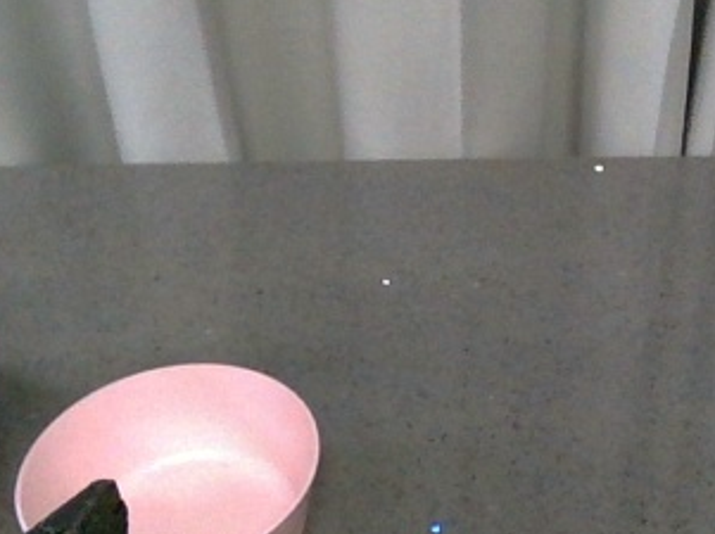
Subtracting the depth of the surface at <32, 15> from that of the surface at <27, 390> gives -8.9 inches.
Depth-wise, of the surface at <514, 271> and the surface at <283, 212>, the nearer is the surface at <514, 271>.
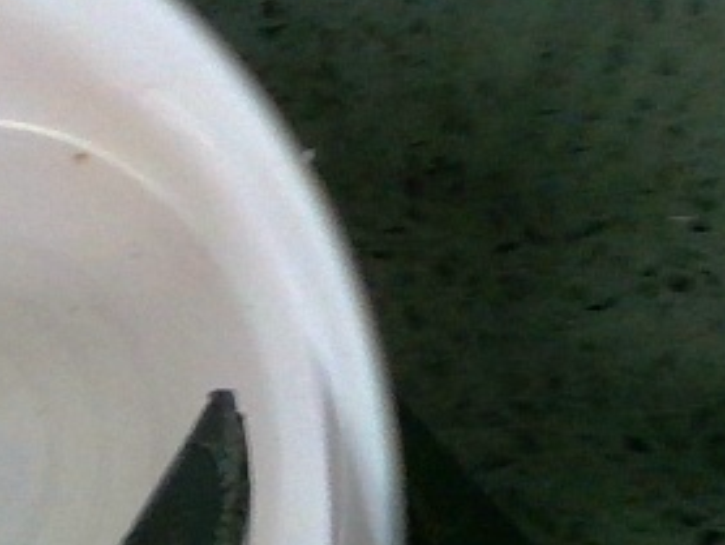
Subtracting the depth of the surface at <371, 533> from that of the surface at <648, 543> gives 1.8 inches.
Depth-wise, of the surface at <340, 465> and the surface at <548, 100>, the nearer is the surface at <340, 465>.
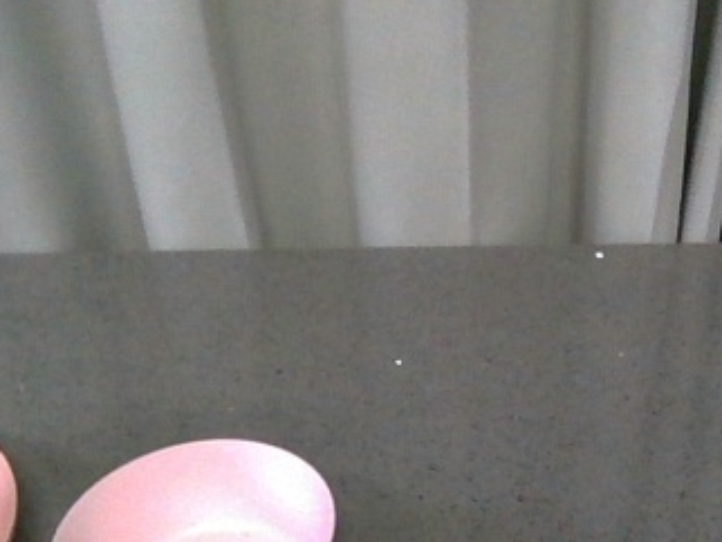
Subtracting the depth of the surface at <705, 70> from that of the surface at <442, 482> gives -7.0 inches.
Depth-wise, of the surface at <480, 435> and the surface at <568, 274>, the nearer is the surface at <480, 435>.
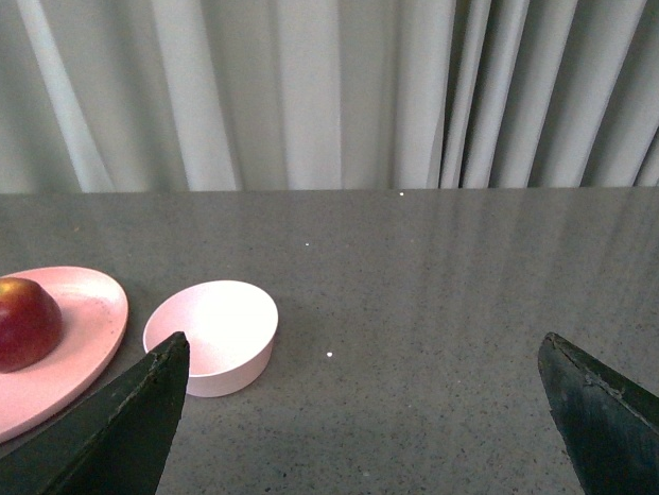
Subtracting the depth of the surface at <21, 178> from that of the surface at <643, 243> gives -6.5 inches.
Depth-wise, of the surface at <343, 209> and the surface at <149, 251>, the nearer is the surface at <149, 251>.
